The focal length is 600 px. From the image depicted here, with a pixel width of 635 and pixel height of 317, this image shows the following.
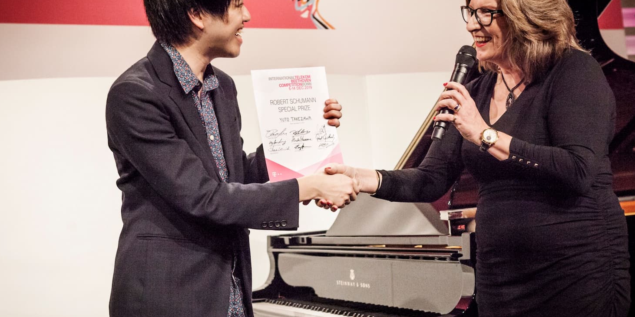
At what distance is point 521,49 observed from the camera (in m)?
1.70

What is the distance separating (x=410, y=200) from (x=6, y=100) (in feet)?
8.58

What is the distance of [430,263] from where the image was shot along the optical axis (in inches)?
90.8

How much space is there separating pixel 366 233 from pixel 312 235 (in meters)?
0.48

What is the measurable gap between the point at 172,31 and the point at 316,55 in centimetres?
272

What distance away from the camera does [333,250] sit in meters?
2.75

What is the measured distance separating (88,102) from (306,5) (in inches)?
61.6

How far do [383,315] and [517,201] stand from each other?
0.95m

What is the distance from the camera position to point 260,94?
167 cm

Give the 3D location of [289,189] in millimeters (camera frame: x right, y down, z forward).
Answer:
(-71, 81, 1550)

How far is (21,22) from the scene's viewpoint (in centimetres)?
346

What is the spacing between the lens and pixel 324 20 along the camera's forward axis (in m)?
4.20

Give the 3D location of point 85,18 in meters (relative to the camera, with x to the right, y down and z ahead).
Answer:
(-1.38, -0.83, 3.59)

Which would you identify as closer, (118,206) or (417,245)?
(417,245)

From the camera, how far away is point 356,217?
287cm

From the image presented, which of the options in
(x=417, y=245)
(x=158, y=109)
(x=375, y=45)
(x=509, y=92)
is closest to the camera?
(x=158, y=109)

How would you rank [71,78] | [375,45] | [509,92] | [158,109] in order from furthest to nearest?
[375,45], [71,78], [509,92], [158,109]

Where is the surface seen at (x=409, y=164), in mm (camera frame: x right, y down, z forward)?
(421, 26, 2744)

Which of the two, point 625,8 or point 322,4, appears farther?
point 625,8

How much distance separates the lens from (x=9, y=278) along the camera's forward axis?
3.47 meters

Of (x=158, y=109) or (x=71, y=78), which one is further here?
(x=71, y=78)

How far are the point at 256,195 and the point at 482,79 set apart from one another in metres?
0.92

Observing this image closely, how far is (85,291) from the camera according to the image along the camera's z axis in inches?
143
